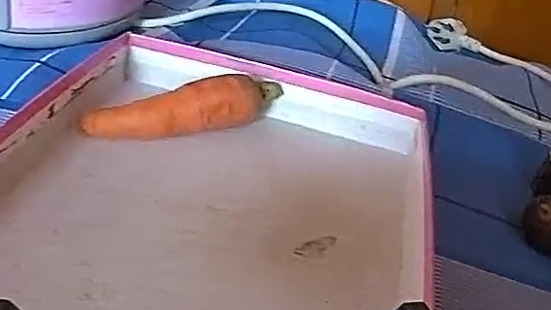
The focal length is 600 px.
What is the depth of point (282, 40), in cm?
44.7
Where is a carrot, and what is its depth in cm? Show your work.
Pixel: (206, 104)
Edge pixels: (80, 122), (281, 93)
Apparent size = sqrt((281 - 80)^2 + (122 - 93)^2) = 203 px
True size ≈ 11.7 cm
Depth = focal length * true size / apparent size = 600 * 11.7 / 203 = 34.6 cm
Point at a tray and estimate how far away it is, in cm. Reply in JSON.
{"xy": [206, 288], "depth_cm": 23.3}
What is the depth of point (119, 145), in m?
0.31
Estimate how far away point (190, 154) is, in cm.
31.3
